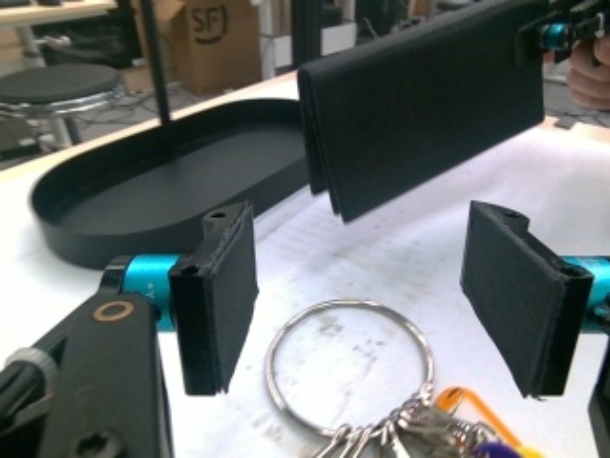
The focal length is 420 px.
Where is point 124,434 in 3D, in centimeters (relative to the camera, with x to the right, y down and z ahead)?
(-2.0, 2.3, 4.8)

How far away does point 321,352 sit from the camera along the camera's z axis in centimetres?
22.3

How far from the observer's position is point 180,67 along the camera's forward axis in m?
2.624

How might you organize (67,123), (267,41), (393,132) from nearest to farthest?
(393,132) < (67,123) < (267,41)

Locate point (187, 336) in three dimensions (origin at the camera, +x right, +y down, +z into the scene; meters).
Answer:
(-0.021, 0.020, 0.077)

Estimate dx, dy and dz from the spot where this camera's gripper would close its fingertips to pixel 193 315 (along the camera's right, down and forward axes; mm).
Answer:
(-35, 8, -37)

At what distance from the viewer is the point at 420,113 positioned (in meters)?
0.261

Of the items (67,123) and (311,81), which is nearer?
(311,81)

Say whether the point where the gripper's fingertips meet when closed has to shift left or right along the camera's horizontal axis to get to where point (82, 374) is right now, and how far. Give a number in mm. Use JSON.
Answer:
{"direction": "left", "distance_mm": 45}

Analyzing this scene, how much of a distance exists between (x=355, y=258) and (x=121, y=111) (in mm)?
2380

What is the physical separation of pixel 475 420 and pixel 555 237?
18.4cm

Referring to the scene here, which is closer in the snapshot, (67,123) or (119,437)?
(119,437)

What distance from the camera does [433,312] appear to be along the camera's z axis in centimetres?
24.6

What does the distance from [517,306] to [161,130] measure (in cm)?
38.3

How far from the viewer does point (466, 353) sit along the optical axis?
22.0cm

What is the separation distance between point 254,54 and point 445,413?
9.020 feet

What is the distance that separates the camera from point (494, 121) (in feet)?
0.936

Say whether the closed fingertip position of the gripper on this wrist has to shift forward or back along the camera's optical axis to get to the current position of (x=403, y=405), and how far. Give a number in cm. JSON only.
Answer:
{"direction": "forward", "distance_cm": 7.7}

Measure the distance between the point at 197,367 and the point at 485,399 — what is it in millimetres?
171

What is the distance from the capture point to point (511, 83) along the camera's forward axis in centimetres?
28.0

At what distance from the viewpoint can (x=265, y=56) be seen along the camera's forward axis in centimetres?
219.2

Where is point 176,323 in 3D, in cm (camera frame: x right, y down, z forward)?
(-2.3, 1.7, 7.7)

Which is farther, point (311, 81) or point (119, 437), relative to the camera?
point (311, 81)

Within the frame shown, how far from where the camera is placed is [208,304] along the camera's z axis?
7.5 centimetres

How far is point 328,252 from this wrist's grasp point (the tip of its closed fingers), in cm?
18.1

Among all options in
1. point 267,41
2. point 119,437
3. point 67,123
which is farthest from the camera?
point 267,41
